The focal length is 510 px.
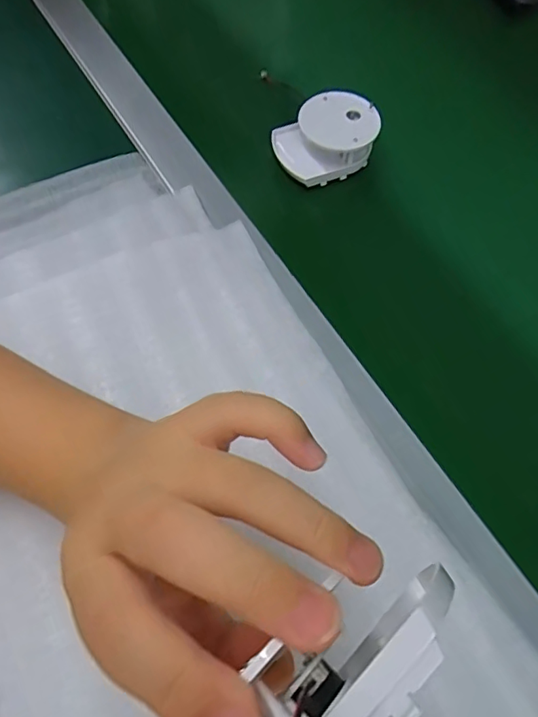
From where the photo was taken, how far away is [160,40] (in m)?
1.335

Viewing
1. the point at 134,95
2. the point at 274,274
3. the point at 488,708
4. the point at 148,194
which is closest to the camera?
the point at 488,708

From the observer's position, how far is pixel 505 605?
0.902 ft

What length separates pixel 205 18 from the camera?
4.202 feet

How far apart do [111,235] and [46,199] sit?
7.4 centimetres

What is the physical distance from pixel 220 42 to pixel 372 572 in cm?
147.4

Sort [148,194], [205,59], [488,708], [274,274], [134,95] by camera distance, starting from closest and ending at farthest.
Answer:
1. [488,708]
2. [274,274]
3. [148,194]
4. [134,95]
5. [205,59]

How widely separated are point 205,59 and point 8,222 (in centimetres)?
117.4

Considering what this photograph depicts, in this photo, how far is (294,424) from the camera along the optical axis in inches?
6.56

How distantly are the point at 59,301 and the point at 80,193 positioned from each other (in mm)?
109

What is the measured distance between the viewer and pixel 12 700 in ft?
0.826

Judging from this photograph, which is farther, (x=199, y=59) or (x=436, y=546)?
(x=199, y=59)

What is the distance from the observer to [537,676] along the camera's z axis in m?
0.257

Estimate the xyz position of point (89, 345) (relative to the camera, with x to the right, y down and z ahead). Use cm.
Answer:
(-11.5, -0.9, 32.8)

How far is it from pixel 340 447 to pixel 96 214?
0.249m

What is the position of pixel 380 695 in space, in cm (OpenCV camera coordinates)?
(2.5, 7.7, 11.7)

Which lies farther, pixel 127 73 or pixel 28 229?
pixel 127 73

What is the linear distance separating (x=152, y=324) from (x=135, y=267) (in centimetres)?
4.6

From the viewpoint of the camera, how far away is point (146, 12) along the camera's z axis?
49.96 inches

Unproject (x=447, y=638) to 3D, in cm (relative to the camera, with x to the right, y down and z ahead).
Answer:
(9.5, 14.9, 27.2)

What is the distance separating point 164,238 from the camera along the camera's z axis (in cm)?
36.5

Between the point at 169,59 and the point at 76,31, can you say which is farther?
the point at 169,59

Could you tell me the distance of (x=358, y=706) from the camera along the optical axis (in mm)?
117
